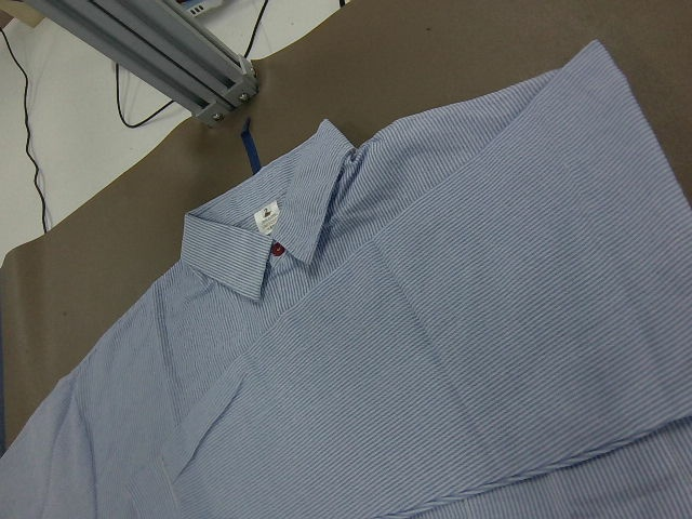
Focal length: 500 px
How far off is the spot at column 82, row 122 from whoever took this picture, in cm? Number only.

81.2

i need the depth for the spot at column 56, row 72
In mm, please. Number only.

892

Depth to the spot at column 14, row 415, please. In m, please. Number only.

0.540

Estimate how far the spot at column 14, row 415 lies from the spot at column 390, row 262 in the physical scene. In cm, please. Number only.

46.3

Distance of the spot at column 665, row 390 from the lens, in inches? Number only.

10.3

